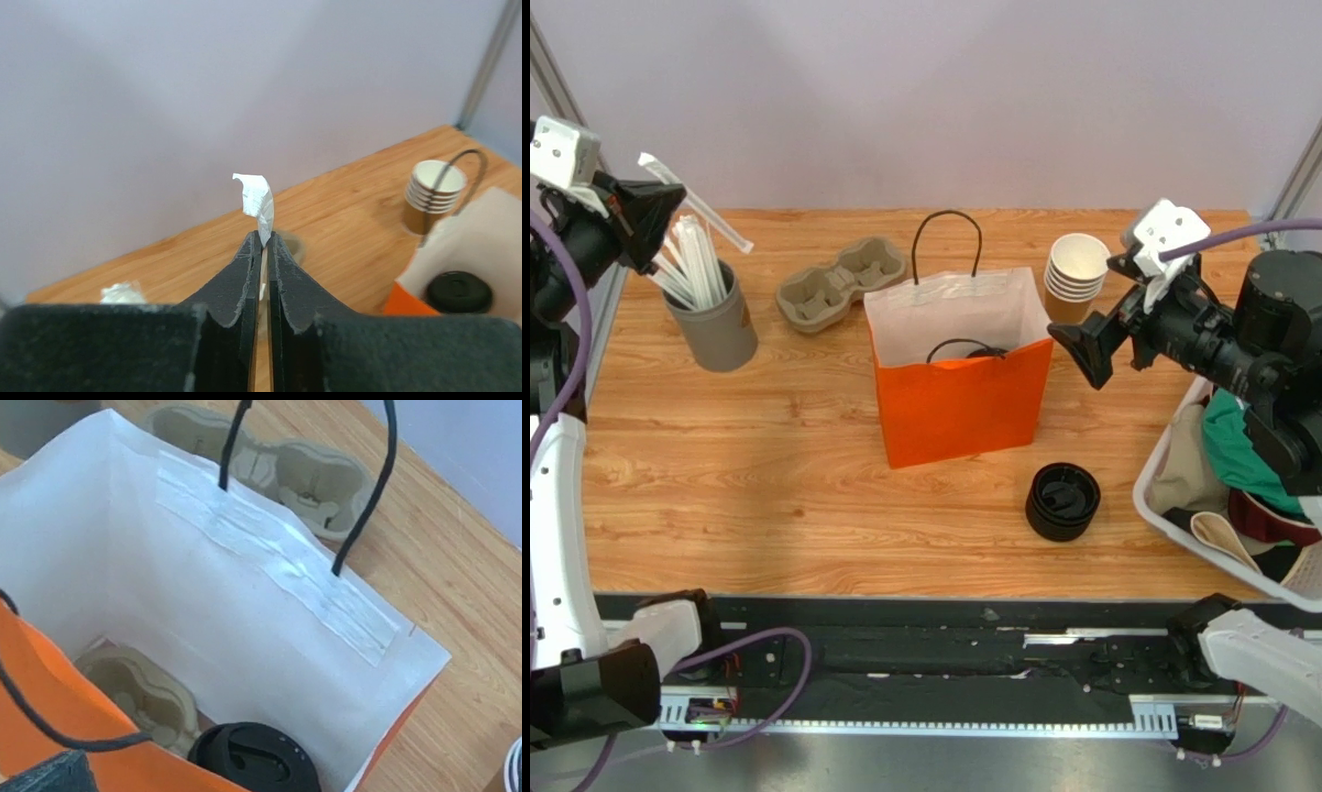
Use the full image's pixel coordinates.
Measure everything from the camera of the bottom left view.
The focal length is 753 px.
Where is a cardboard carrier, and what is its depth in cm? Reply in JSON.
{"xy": [136, 692], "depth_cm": 54.2}
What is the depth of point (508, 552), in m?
0.76
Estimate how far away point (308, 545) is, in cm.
36.9
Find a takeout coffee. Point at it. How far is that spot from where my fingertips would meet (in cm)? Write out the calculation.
Where the fingertips would meet: at (309, 769), depth ≈ 14.9 cm
Takeout coffee: at (256, 768), depth ≈ 45.2 cm
Ahead = object depth − fingertip depth = 45.2 − 14.9 = 30.3 cm
Right of the fingertips ≈ -3.3 cm
Down from the fingertips ≈ 3.4 cm
Total distance = √(ahead² + right² + down²) = √(30.3² + (-3.3)² + 3.4²) = 30.7 cm
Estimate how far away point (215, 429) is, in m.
0.67
